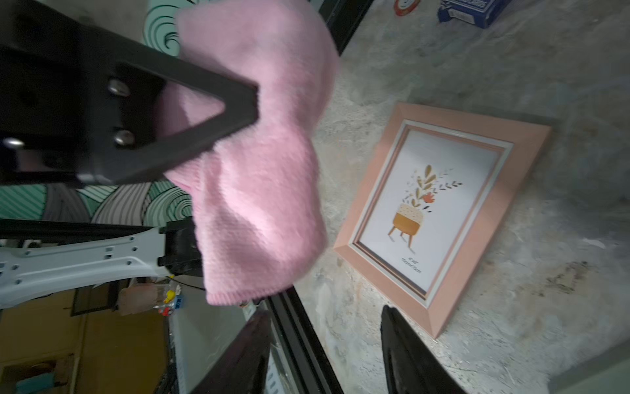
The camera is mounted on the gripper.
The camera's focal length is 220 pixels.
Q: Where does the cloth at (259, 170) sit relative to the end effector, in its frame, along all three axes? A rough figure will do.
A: left: 25 mm / up: 56 mm / forward: 23 mm
